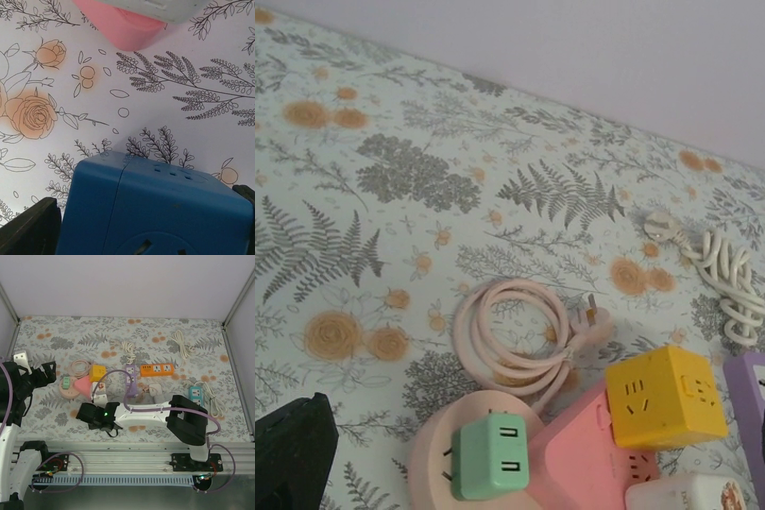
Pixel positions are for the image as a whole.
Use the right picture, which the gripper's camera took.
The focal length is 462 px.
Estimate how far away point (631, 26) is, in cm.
53.4
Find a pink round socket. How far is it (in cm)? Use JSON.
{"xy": [436, 462], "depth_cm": 27.1}
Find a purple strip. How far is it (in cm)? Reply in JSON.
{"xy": [755, 388], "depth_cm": 42.2}
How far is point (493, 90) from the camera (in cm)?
58.2
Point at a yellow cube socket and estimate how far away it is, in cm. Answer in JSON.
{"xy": [664, 395], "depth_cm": 30.9}
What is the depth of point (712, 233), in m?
0.520
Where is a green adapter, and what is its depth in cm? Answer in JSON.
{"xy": [491, 455], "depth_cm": 24.6}
